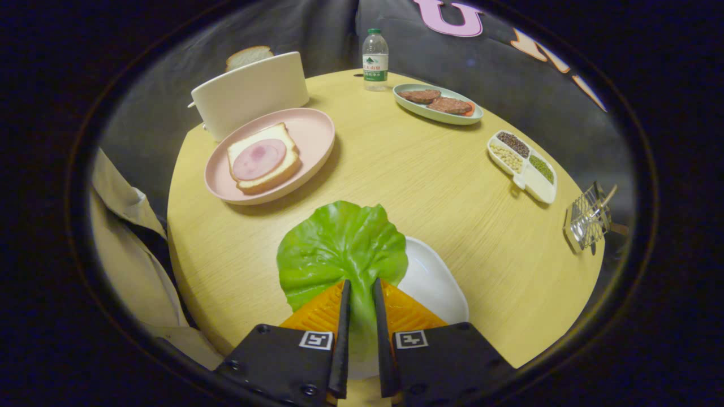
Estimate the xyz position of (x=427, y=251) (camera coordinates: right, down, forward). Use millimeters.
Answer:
(59, 45, 171)

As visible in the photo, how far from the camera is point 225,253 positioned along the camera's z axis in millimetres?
169

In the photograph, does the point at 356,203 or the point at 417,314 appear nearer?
the point at 417,314

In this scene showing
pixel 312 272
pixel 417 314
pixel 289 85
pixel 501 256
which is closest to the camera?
pixel 417 314

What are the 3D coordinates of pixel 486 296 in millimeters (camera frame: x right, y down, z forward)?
(131, 108, 150)

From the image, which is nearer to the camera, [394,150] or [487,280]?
[487,280]

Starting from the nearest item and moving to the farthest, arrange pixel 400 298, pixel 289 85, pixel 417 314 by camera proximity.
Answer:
pixel 417 314
pixel 400 298
pixel 289 85

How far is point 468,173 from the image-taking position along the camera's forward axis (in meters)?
0.238

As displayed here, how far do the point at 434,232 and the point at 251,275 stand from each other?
0.207 metres

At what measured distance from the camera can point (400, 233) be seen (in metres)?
0.175

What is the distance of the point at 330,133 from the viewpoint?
0.775 feet

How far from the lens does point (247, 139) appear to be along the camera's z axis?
0.232 meters

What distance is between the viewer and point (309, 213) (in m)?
0.201

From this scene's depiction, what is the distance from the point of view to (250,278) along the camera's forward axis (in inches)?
6.18

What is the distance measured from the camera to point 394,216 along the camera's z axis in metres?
0.203

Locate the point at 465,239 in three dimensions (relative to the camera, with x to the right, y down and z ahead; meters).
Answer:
(0.112, 0.037, 0.188)

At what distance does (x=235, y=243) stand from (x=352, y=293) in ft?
0.514

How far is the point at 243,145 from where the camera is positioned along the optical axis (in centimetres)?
22.5

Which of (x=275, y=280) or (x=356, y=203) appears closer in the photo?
(x=275, y=280)

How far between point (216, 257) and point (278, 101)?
32.9cm

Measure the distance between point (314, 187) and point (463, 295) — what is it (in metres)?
0.218

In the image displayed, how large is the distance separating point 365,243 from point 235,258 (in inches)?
6.04

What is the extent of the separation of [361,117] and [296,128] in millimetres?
123
